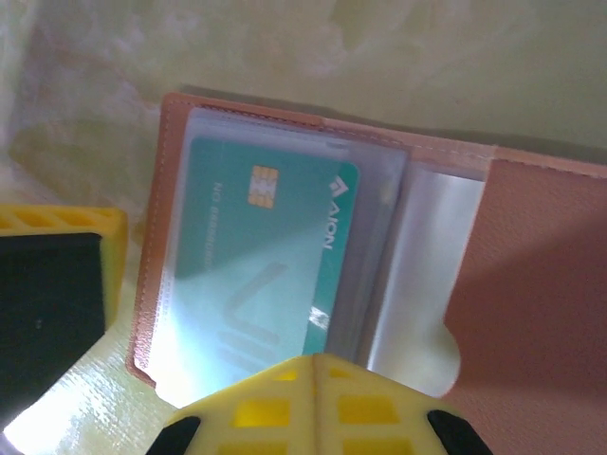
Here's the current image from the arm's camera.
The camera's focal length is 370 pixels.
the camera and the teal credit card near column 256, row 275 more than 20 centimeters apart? No.
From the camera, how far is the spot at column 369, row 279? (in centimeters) Roughly 9.7 centimeters from the viewpoint.
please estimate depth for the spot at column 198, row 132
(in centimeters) The camera is 11.4 centimeters from the spot at column 198, row 132.
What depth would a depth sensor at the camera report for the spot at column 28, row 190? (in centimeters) Approximately 17.0 centimeters.
